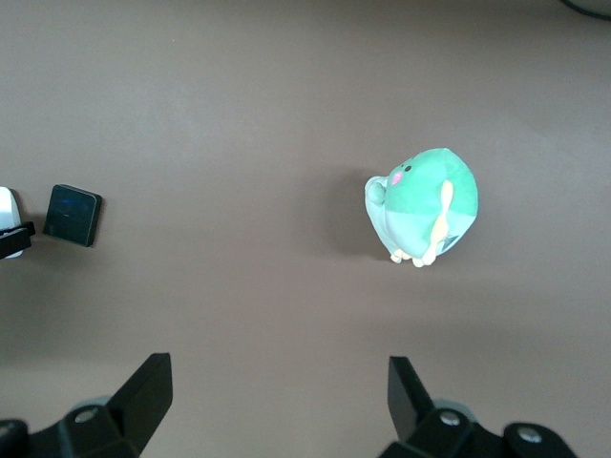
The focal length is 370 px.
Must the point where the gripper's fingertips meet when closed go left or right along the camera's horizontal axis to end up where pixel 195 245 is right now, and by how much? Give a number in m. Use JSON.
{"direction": "left", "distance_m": 0.169}

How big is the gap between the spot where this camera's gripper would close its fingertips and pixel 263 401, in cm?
50.6

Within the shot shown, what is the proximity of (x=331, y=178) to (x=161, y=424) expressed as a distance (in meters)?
0.50

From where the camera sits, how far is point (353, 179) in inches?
22.46

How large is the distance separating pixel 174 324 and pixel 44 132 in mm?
368

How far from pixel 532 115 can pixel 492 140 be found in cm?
6.9

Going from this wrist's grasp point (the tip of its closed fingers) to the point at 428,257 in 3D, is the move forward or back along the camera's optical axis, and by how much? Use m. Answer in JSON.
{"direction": "forward", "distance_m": 0.248}

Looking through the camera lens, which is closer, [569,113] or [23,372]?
[569,113]

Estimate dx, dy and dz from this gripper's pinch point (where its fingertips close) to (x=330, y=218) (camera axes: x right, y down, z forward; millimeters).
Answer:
(46, -78, 414)

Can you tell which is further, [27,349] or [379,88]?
[27,349]

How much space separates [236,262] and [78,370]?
0.33m

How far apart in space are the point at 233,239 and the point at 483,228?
1.286ft

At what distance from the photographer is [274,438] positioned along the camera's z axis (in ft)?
2.03

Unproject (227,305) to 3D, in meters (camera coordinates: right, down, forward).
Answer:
(-0.130, 0.122, 0.597)

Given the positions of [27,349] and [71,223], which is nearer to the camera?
[71,223]

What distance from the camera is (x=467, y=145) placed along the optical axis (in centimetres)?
56.0

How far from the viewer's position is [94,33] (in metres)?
0.56

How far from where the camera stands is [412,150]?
563 millimetres

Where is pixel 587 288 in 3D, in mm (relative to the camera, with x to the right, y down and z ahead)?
(442, 92, 578)

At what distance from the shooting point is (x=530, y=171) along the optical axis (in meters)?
0.56

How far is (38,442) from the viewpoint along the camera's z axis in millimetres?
102

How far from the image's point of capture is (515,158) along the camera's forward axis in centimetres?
56.0

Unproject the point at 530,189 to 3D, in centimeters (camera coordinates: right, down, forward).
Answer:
(34.2, -6.3, 56.4)

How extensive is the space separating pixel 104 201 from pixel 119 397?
0.55 meters

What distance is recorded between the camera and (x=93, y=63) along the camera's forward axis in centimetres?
56.3
